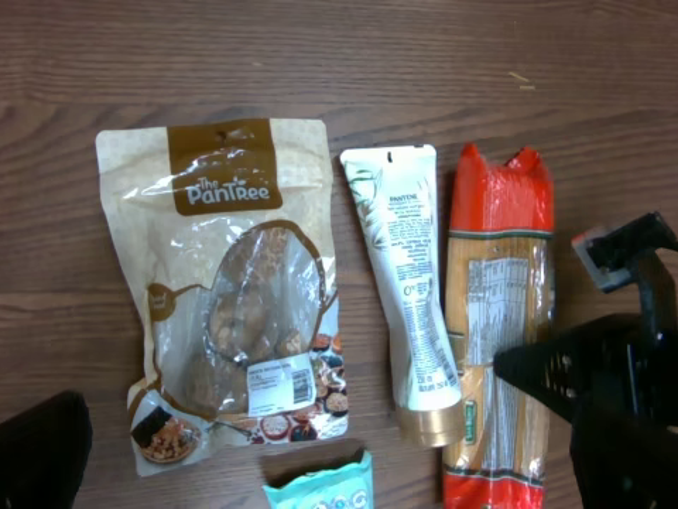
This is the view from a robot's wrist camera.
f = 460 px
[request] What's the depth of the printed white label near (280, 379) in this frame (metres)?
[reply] Depth: 0.314 metres.
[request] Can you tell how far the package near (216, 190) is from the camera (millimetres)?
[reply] About 297 millimetres.
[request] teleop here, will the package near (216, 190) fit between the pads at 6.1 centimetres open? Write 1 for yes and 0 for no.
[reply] 0
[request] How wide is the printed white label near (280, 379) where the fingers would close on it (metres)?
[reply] Around 0.045 metres, I'd say.
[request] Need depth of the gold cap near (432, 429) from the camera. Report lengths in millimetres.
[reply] 310 millimetres, roughly.
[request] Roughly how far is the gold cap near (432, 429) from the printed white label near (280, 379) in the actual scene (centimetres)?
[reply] approx 10.9 centimetres
